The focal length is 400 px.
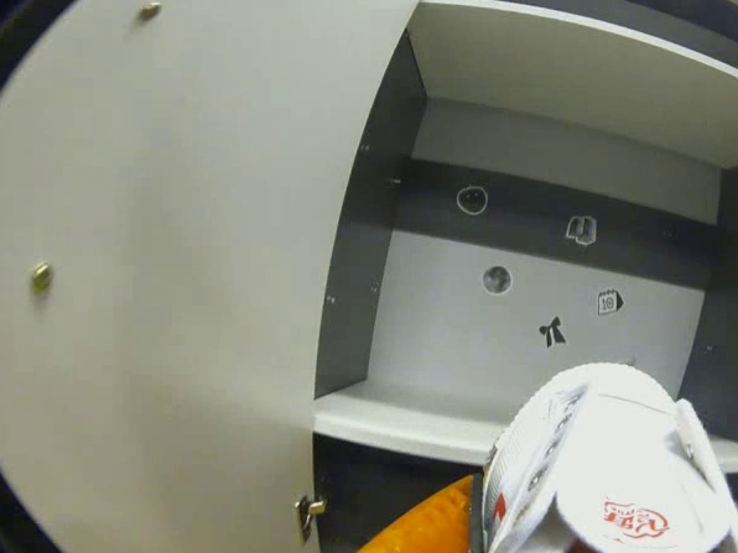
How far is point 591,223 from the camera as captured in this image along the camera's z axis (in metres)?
0.516

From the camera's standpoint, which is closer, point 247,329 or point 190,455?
point 190,455

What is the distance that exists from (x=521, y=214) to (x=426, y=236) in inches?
5.82

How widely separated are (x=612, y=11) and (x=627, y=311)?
0.578 meters

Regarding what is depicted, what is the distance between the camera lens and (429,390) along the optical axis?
60.0 cm

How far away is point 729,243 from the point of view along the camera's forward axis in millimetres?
418

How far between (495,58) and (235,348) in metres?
0.490

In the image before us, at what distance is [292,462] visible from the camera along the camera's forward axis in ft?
1.034

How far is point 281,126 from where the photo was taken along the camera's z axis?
0.217m

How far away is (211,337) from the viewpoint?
20.1cm

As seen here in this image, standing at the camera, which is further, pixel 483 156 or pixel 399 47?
pixel 483 156

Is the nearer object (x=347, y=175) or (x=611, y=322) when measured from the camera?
(x=347, y=175)

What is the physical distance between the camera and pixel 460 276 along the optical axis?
57.7cm

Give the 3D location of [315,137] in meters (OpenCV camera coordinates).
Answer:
(-0.044, -0.107, 0.261)

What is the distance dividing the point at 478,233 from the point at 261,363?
41.1 centimetres

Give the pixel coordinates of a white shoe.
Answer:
[609,480]

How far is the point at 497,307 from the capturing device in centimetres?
56.4

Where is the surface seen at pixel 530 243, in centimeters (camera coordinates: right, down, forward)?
(23.5, -5.8, 54.5)

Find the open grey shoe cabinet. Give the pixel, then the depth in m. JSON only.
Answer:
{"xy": [571, 85], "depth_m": 0.439}
